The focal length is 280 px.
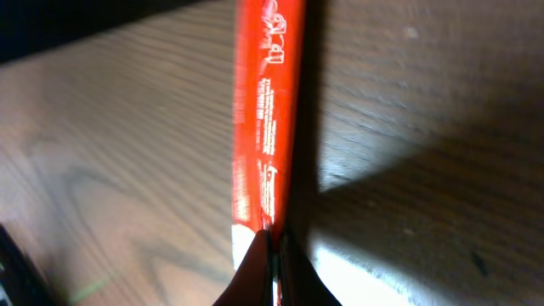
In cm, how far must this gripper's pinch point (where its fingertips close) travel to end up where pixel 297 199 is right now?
2.2

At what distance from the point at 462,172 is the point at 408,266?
0.03 meters

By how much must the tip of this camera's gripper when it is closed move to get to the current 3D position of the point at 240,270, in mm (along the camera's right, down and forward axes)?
(-7, -6, -29)

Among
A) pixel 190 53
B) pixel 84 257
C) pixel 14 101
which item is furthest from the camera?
pixel 14 101

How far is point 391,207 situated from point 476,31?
0.171 ft

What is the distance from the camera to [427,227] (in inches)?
3.18

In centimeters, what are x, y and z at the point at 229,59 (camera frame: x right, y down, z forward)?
(-1.6, -3.8, 11.2)

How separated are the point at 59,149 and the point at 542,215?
29.2cm

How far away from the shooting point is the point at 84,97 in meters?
0.19

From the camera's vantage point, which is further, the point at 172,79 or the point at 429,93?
the point at 172,79

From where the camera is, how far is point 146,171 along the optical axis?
159 millimetres

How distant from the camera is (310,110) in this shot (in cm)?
9.6

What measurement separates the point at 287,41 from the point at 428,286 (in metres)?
0.09

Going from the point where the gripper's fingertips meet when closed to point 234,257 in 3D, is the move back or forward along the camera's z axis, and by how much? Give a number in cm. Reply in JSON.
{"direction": "forward", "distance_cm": 3.0}

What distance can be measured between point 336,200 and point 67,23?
21.1 centimetres

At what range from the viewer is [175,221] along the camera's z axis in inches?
5.95

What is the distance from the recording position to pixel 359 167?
3.52 inches

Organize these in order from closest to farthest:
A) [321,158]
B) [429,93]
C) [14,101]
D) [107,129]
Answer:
[429,93] < [321,158] < [107,129] < [14,101]

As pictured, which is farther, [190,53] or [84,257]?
[84,257]

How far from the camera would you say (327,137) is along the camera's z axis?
3.69 inches

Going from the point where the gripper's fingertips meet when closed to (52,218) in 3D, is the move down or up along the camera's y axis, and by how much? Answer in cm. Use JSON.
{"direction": "down", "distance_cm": 3.0}

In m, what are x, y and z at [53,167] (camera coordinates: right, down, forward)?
(-0.191, 0.014, 0.242)

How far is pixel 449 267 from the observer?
79mm

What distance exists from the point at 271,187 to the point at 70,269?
27.4 cm

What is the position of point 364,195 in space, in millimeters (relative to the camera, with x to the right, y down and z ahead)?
(31, 14, 90)

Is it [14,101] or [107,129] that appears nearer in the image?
[107,129]

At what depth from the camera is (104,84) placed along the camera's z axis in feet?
0.56
